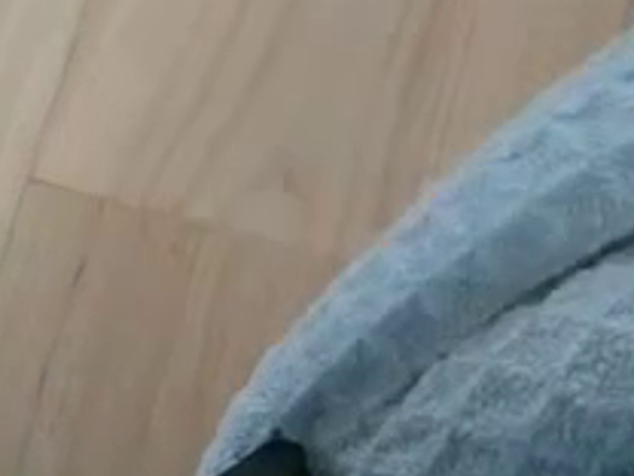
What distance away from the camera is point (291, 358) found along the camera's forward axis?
0.103 meters

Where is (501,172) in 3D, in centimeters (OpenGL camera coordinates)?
(1.9, 0.7, -10.3)

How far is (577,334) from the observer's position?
9.7 cm

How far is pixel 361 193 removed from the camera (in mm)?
113

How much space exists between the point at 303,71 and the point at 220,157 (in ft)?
0.045

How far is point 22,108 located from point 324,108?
0.033m

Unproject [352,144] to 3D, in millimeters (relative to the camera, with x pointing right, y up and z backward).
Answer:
(4, 10, -114)

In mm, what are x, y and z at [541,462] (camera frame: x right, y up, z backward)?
(23, -23, -97)

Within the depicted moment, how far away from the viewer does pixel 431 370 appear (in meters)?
0.102

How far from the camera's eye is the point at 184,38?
0.115m

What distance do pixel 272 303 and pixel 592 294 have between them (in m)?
0.035

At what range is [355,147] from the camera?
0.114 m

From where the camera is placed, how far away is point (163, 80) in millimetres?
114

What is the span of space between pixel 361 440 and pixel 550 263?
0.088 feet

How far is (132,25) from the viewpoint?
116 mm

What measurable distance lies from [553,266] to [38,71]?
60 mm

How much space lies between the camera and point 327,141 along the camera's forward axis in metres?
0.114

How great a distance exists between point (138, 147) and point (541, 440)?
0.177ft
